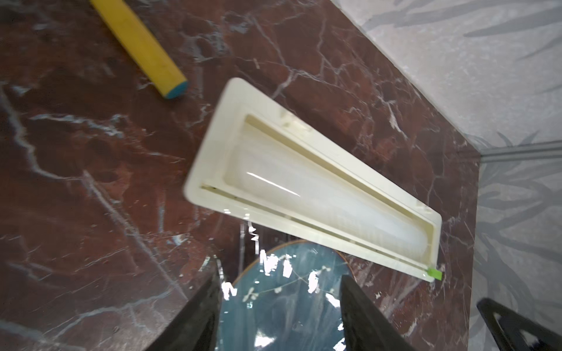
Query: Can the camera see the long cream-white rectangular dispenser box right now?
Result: Yep
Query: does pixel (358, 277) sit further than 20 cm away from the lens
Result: Yep
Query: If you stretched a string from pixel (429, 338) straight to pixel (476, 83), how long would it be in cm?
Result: 51.8 cm
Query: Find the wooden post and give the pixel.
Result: Wooden post not found
